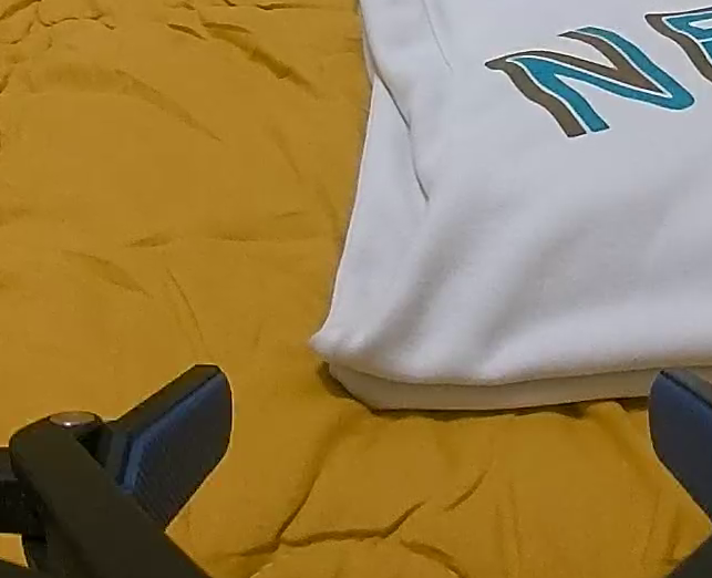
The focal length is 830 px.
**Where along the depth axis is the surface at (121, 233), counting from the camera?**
32.7 centimeters

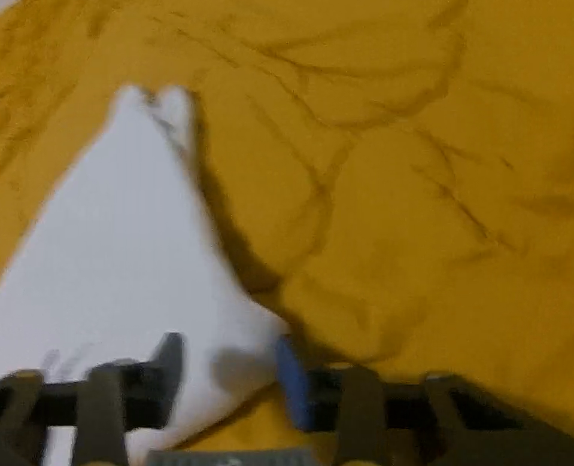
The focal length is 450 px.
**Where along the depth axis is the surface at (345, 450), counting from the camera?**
6.4 centimeters

